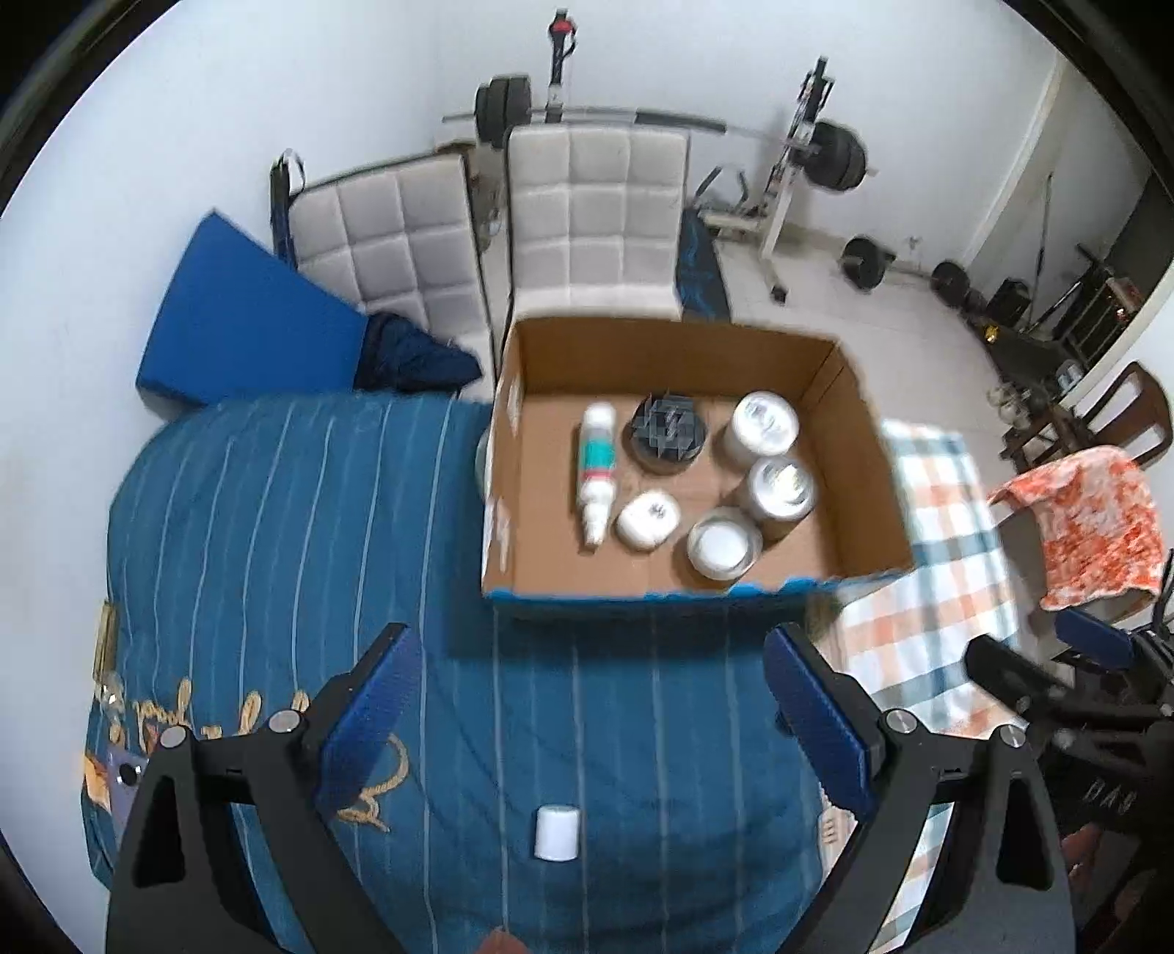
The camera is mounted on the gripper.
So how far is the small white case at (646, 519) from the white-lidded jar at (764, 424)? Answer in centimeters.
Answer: Estimated: 15.7 centimeters.
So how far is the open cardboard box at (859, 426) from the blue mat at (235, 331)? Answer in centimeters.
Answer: Estimated: 83.9 centimeters.
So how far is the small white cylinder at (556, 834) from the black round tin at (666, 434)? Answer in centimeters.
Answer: Estimated: 36.9 centimeters.
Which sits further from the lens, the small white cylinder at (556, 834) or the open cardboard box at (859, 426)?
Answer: I think the open cardboard box.
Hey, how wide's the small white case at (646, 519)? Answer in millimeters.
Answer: Just about 62 millimeters.
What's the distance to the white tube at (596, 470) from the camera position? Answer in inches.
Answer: 15.9 inches from the camera.
